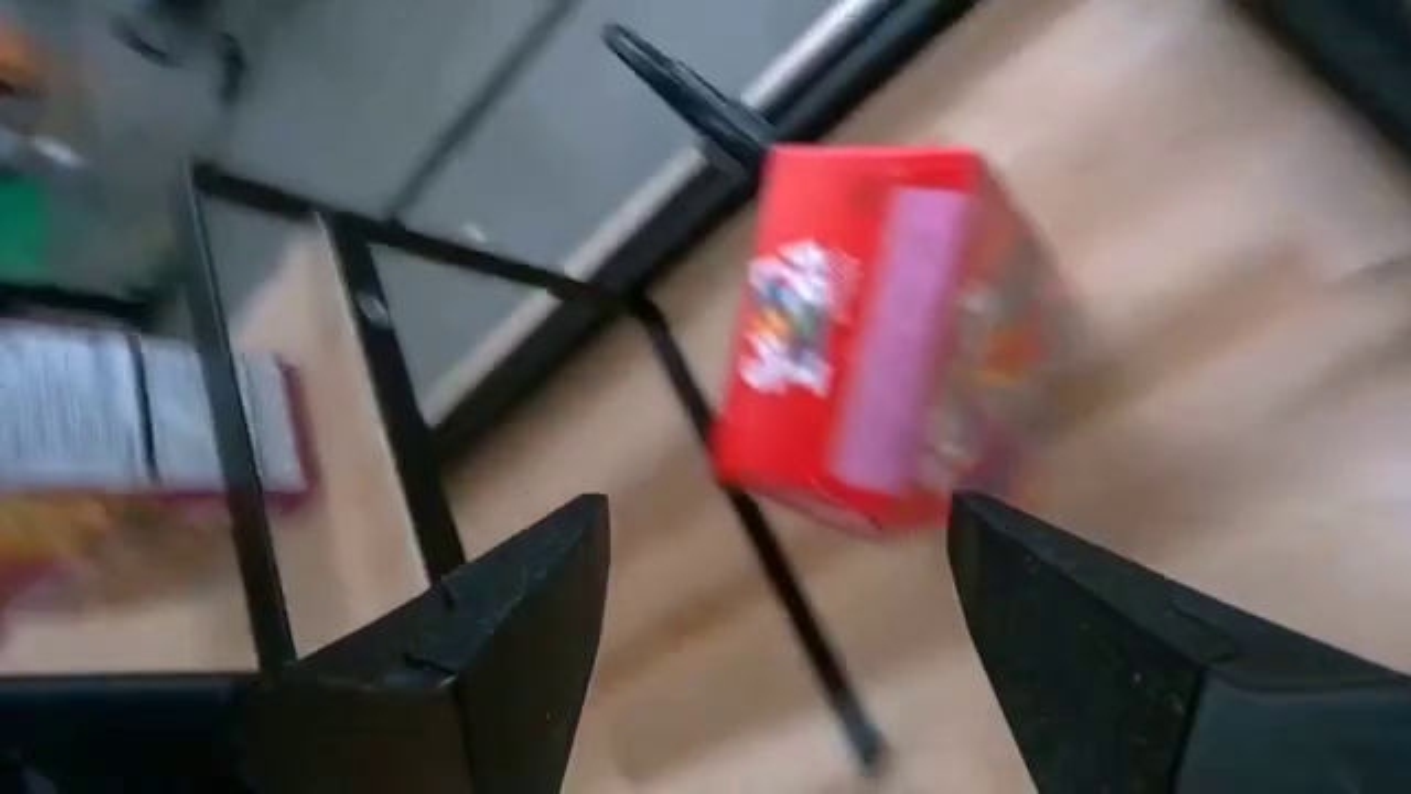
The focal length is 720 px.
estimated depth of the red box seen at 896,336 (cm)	13.5
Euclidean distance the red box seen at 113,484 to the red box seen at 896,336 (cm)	16.4
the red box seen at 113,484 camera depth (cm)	14.9
